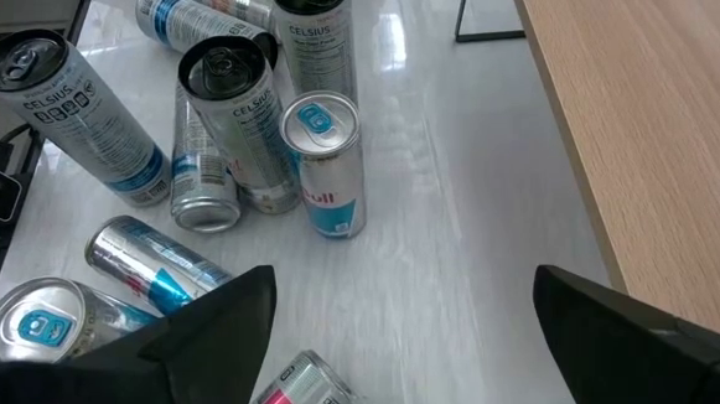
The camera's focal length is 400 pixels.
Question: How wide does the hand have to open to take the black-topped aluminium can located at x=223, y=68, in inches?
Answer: 1.9

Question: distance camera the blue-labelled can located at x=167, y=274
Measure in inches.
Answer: 11.9

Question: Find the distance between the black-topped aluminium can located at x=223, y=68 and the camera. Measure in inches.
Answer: 9.9

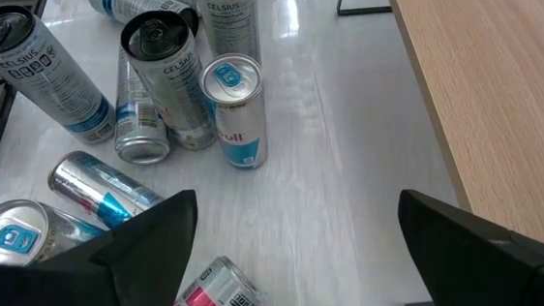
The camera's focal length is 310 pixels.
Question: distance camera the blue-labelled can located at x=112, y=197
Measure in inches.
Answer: 11.8

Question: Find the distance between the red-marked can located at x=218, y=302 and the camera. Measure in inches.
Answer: 9.9

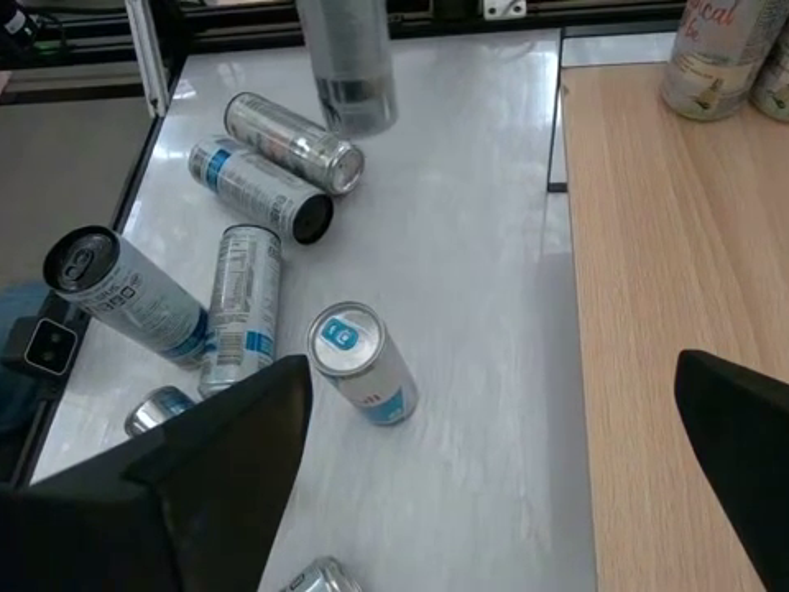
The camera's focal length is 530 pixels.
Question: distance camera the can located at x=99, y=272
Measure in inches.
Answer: 14.2

